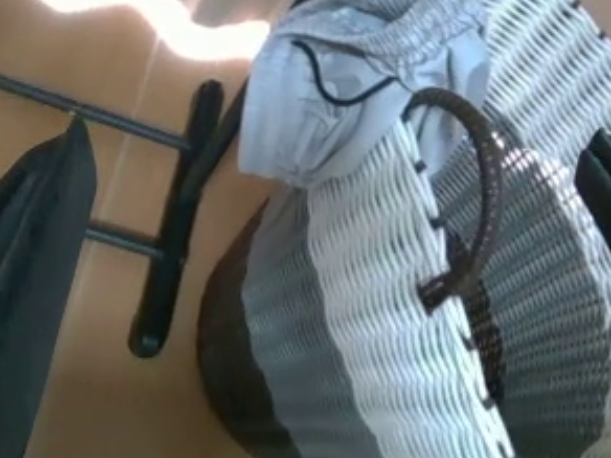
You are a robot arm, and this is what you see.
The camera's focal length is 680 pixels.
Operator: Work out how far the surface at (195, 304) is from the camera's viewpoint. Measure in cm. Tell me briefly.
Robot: 79.6 centimeters.
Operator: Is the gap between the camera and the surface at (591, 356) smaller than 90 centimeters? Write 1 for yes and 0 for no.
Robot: 1
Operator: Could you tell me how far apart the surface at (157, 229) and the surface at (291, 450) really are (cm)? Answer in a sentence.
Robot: It comes to 30.6 centimeters.
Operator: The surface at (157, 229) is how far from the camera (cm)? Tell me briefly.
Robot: Roughly 80.6 centimeters from the viewpoint.
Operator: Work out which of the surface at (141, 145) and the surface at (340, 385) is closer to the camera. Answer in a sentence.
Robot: The surface at (340, 385) is closer to the camera.
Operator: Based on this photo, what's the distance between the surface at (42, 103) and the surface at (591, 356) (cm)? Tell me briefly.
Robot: roughly 64.4 centimeters
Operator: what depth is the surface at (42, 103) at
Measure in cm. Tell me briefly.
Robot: 77.4 centimeters or so.
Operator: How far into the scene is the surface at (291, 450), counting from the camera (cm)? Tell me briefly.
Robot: 64.8 centimeters.
